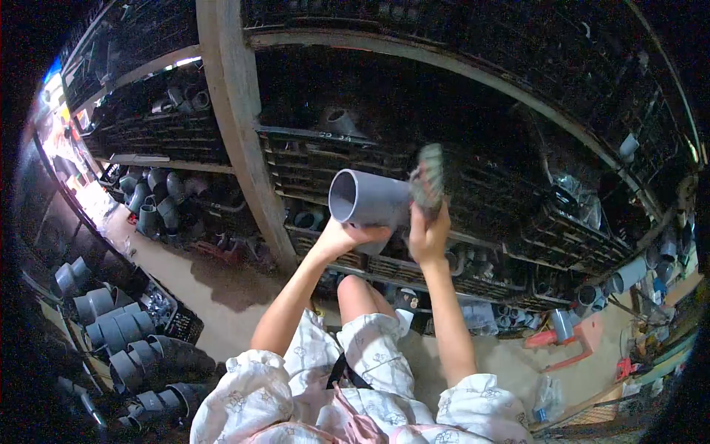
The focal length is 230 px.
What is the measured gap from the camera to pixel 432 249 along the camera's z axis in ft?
1.019

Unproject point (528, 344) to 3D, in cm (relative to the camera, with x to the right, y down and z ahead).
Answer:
(94.8, 72.0, 93.6)

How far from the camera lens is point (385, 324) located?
0.525 meters

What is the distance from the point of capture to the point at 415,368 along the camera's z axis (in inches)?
39.74

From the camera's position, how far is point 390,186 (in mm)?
296

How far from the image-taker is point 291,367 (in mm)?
406

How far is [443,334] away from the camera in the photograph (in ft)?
1.051

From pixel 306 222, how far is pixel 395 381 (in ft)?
1.725

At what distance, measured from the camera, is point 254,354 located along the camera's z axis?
246 mm

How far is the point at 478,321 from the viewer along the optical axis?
0.841 meters

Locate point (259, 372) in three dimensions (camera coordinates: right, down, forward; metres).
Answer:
(-0.129, 0.182, 0.209)

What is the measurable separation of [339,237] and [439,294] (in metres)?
0.177

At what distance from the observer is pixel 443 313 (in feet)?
1.064

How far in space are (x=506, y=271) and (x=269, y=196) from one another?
86.9 cm

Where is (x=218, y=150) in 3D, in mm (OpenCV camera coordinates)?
(-384, -186, 479)
